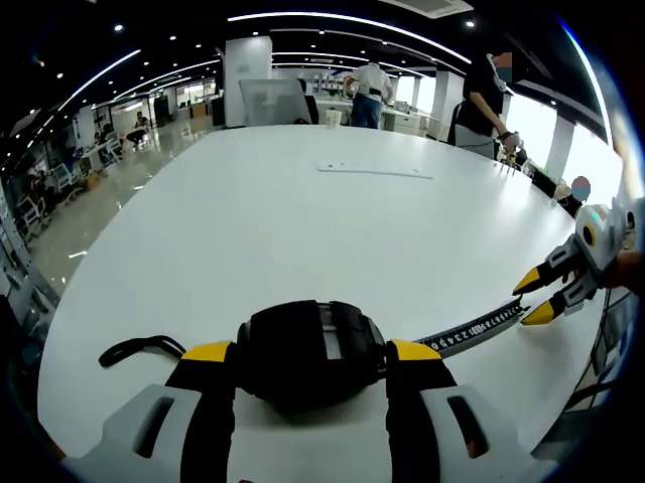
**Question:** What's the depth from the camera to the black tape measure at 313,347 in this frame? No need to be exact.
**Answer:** 81 millimetres.

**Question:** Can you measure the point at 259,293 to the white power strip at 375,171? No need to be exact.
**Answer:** They're about 396 millimetres apart.

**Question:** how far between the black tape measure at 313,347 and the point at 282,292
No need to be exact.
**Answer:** approx 133 millimetres

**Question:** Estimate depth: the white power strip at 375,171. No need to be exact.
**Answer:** The camera is 471 millimetres from the white power strip at 375,171.

